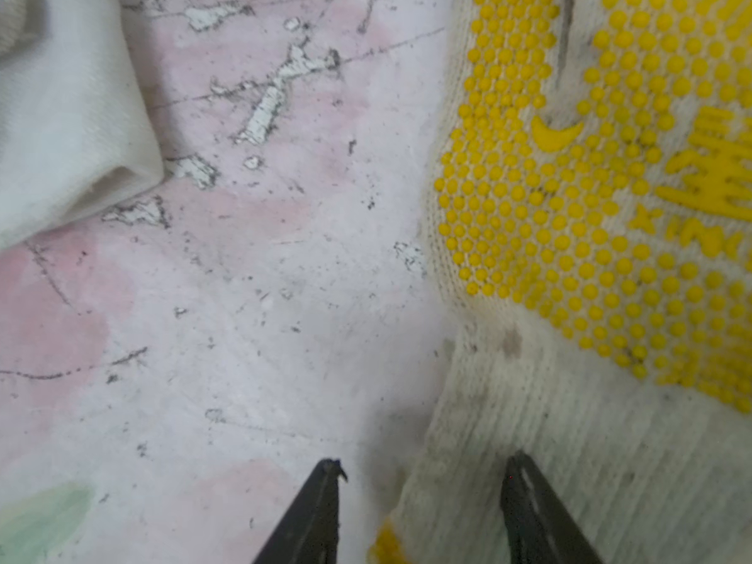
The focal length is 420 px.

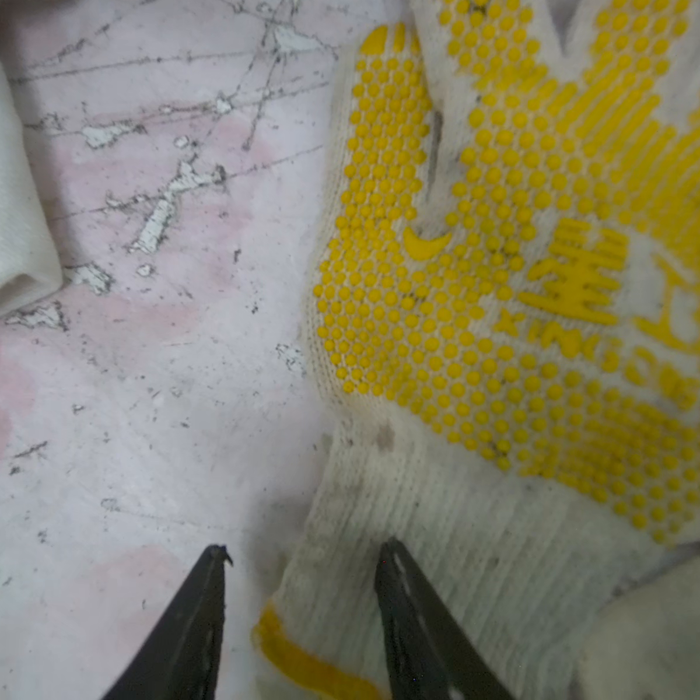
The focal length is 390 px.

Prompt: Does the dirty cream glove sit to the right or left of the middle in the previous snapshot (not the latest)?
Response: right

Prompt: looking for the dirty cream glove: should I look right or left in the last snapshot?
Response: right

